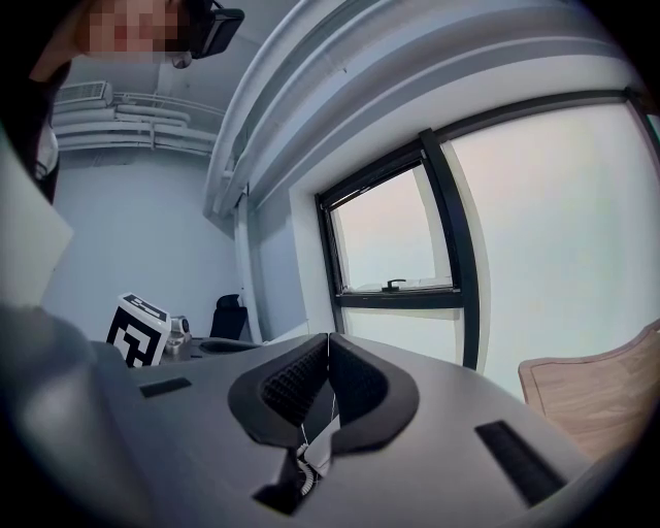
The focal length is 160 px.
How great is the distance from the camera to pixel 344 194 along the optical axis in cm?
109.3

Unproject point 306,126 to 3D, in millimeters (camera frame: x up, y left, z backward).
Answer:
(839, 153, -786)

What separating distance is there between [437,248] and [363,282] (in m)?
0.56

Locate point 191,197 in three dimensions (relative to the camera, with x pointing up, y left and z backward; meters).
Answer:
(0.761, 1.673, -1.415)

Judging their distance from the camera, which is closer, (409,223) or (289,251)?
(409,223)

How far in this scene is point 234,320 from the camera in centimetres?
131.1

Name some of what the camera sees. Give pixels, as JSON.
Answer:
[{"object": "coiled cord", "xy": [308, 476]}]

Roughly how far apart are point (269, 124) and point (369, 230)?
3.009ft

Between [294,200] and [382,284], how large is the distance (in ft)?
2.89

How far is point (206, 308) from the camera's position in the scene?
4.539 feet

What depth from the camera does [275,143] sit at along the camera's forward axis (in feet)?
2.84

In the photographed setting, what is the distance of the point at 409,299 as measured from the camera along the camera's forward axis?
84.2 cm

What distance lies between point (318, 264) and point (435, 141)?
3.575ft

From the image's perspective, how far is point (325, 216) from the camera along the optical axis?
4.117ft

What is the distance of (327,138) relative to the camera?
0.81 metres

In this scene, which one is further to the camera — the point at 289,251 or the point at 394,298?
the point at 289,251

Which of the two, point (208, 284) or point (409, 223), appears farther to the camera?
point (208, 284)

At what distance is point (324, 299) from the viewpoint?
118.0 centimetres
